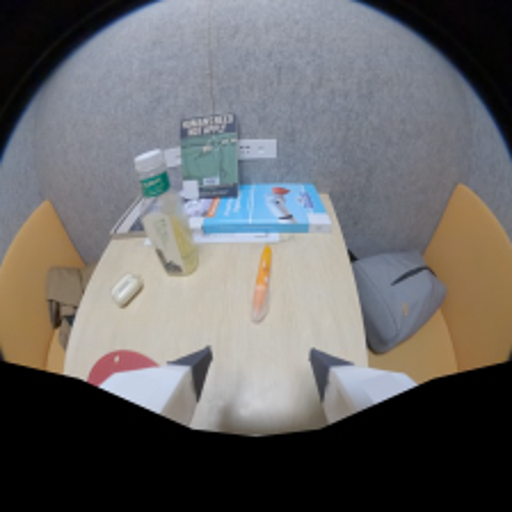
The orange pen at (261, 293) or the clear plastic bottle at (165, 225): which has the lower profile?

the orange pen

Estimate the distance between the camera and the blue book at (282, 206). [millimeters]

421 mm

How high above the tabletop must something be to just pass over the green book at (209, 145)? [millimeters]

214 mm

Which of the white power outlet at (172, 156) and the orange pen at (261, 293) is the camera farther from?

the white power outlet

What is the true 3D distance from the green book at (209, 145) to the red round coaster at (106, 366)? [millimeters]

482 mm

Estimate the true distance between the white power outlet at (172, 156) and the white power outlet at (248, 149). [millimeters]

203 mm

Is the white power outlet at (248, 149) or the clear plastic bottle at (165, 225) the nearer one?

the clear plastic bottle

